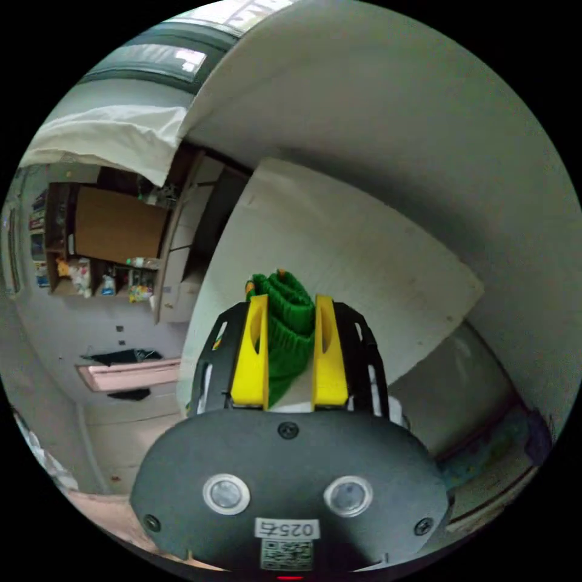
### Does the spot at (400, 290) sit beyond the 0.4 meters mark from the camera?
no

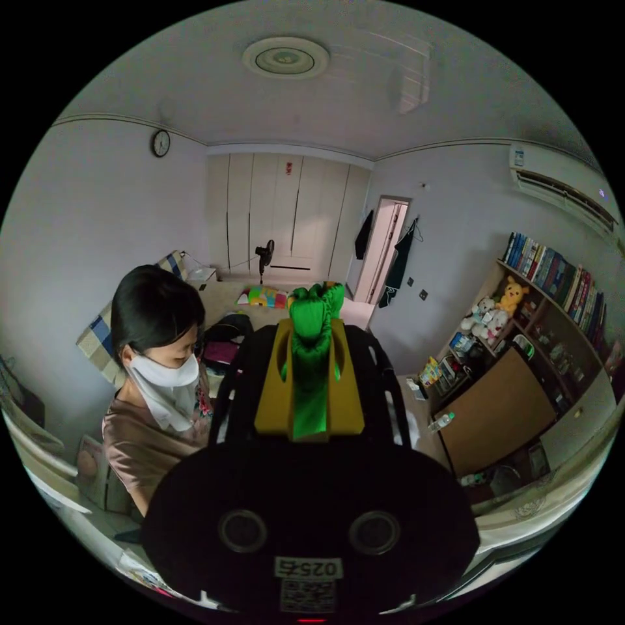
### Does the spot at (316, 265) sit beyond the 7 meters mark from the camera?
no

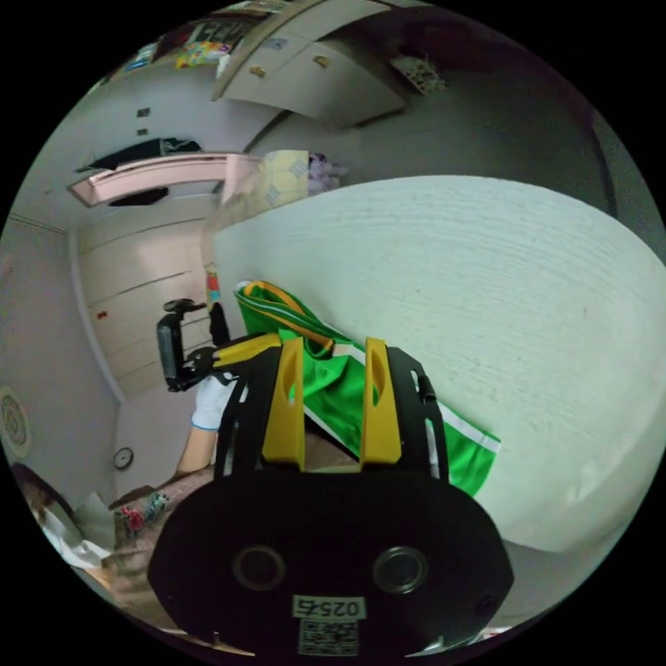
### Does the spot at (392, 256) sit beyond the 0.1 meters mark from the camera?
yes

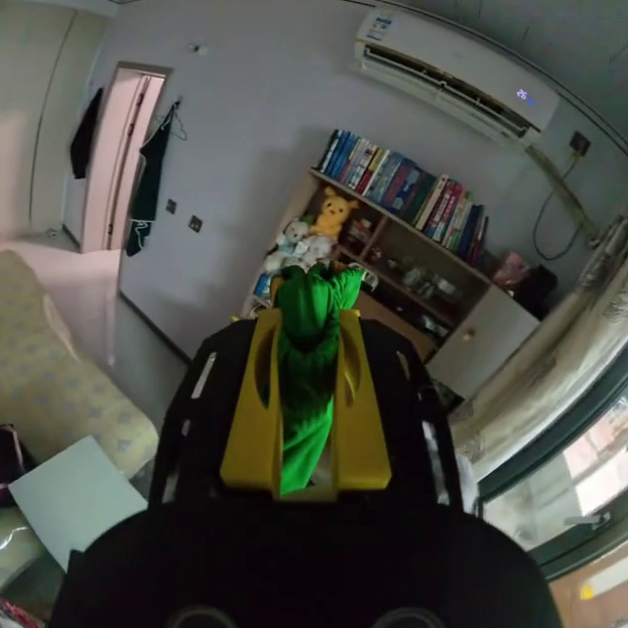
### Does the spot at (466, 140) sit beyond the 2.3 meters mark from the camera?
no

